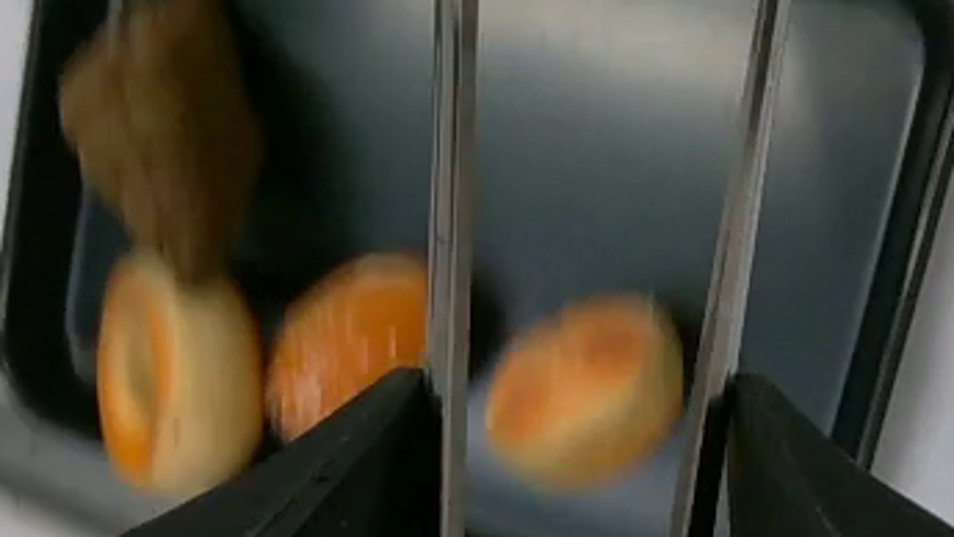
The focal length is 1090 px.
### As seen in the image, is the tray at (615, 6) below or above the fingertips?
In the image, the tray at (615, 6) is above the fingertips.

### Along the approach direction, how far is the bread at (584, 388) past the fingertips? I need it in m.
Around 0.093 m to go.

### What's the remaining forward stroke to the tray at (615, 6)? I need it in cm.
About 21.3 cm.

